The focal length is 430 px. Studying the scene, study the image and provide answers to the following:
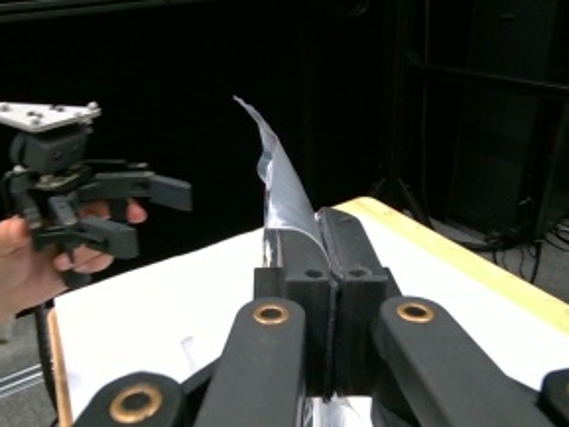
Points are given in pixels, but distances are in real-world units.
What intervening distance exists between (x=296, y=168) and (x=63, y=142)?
1249mm

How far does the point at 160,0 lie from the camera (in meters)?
1.07

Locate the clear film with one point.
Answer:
(284, 193)

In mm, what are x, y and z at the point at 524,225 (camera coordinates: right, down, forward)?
(972, 48, 1736)

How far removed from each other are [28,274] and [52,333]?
232mm

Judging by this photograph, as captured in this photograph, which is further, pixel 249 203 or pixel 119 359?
pixel 249 203

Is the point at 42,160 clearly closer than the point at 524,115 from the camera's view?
Yes

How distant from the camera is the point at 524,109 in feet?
4.99

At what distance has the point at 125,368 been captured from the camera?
48.4 centimetres

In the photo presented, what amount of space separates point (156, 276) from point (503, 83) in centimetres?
108.7

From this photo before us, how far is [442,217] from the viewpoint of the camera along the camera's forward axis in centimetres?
192.4

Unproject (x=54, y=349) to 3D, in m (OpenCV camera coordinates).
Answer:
(-0.285, 0.168, 0.524)

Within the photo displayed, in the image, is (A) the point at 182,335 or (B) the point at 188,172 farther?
(B) the point at 188,172

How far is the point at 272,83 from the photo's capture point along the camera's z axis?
54.59 inches

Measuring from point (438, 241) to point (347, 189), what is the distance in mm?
1060

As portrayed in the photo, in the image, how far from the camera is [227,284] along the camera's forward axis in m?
0.61

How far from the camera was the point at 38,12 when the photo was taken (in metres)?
0.96

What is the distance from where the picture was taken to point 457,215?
1894mm
